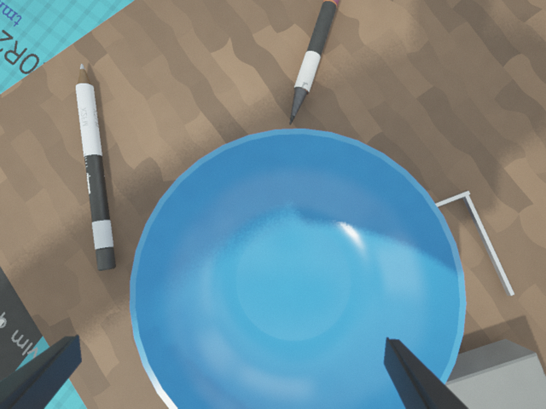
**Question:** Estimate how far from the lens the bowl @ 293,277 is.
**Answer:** 8.5 inches

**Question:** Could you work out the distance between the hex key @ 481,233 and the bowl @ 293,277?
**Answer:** 4.7 inches

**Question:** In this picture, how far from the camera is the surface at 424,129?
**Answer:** 8.9 inches

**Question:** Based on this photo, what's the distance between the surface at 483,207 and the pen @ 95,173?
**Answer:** 9.9 inches

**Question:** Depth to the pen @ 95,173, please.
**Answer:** 8.7 inches

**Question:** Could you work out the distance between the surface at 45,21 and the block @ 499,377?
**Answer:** 14.6 inches

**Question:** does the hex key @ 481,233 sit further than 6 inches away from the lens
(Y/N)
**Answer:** Y

